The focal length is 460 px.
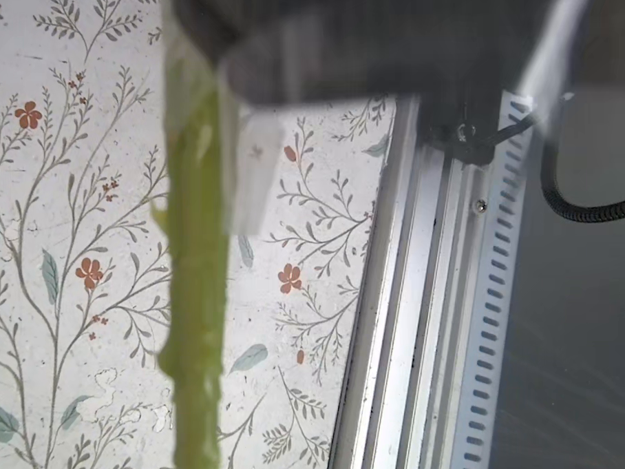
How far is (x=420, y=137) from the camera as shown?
39.4 centimetres

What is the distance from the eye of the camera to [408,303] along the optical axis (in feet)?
1.20

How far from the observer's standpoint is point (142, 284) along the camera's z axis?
0.26 metres

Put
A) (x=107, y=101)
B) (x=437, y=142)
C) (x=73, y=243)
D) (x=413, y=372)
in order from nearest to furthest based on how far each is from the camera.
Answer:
(x=73, y=243), (x=107, y=101), (x=413, y=372), (x=437, y=142)

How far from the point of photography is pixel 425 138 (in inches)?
15.59

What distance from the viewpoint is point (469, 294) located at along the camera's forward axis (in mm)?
398

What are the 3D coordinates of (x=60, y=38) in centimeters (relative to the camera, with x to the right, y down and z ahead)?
(-14.4, -10.5, 25.2)

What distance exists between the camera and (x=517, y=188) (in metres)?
0.44

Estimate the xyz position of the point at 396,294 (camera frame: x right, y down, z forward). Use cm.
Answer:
(5.7, 4.3, 36.2)

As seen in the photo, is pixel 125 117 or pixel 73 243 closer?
pixel 73 243

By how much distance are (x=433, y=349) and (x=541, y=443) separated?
134mm

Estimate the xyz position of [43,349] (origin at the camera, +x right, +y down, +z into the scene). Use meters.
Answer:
(-0.145, 0.057, 0.220)

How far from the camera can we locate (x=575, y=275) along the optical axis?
0.47 m

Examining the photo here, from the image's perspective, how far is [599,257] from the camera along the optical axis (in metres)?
0.49

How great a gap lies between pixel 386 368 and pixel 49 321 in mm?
233

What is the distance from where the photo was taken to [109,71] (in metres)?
0.26

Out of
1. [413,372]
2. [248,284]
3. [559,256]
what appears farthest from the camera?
[559,256]

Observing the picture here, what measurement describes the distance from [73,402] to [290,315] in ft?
0.47

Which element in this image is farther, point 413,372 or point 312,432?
point 413,372

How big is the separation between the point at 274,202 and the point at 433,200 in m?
0.14

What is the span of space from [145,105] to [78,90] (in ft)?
0.13

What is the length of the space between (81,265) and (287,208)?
139mm

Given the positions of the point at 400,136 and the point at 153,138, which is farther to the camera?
the point at 400,136
